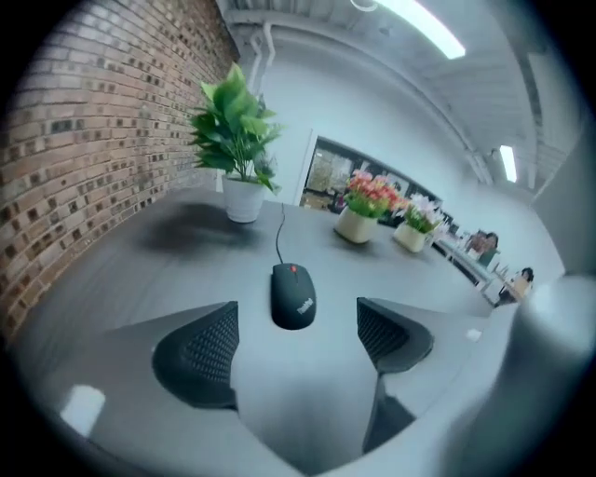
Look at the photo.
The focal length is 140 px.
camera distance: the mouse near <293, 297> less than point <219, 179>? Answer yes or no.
yes

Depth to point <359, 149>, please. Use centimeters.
I'd estimate 196.5 centimeters.

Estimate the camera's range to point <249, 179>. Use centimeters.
It's roughly 33.1 centimeters from the lens.

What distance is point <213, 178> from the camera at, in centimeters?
Somewhere near 183.5 centimeters.

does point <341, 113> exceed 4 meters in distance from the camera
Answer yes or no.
no

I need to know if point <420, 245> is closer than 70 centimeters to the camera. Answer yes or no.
yes

